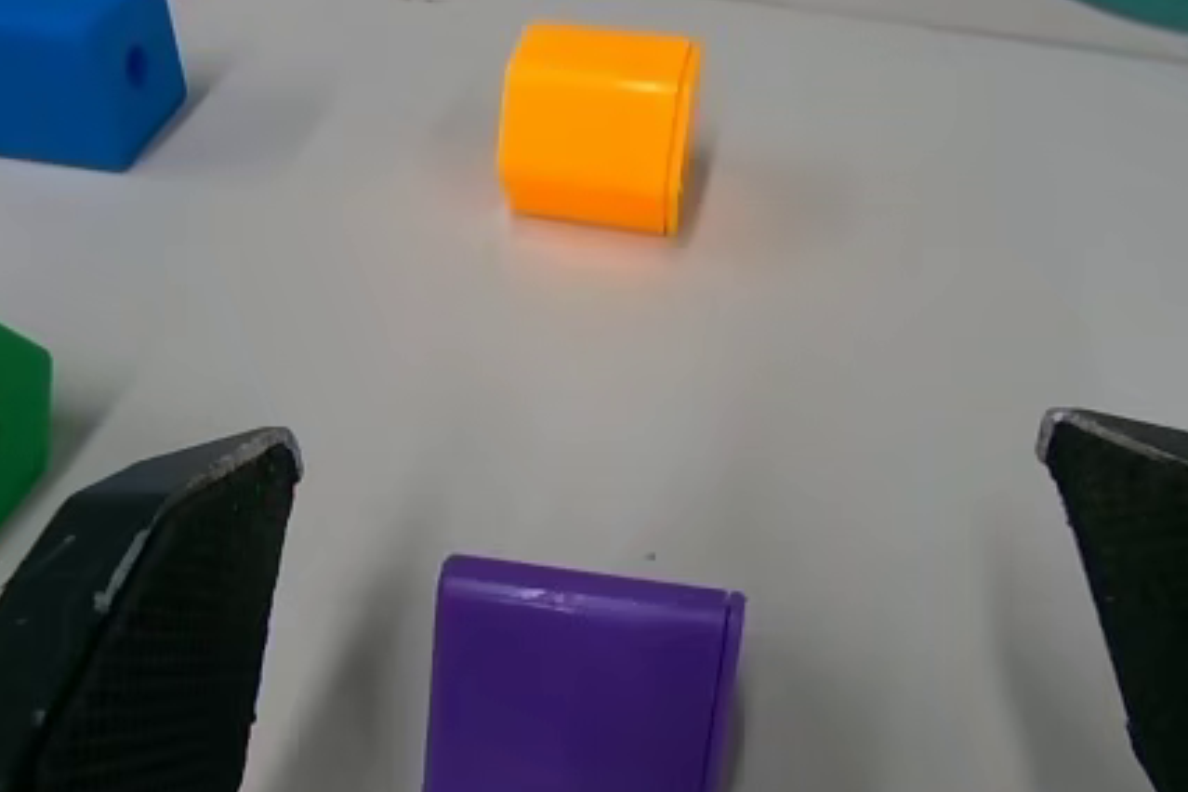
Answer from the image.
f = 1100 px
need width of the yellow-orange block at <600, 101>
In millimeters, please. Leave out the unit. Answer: 30
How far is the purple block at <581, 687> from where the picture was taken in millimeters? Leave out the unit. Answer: 105
